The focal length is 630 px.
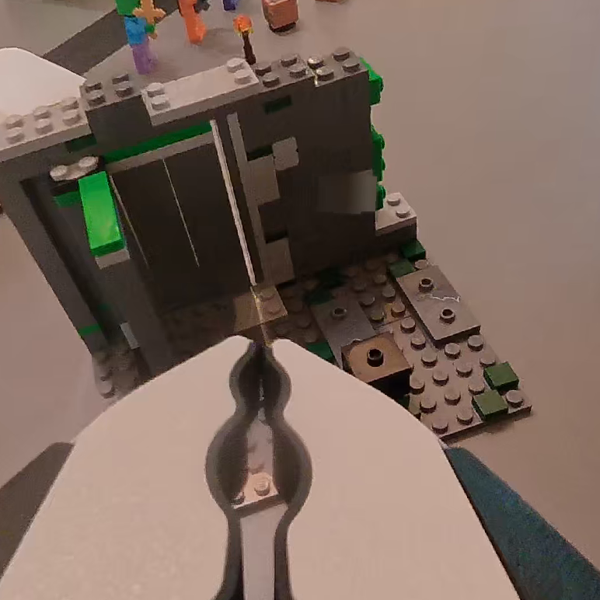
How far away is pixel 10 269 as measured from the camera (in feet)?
0.892

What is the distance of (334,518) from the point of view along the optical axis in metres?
0.079

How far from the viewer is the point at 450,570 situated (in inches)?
2.85

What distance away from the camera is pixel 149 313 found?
0.567ft

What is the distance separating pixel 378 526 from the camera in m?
0.078

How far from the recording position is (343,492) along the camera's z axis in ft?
0.275

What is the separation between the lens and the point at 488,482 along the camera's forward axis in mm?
88

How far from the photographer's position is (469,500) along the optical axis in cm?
8.4
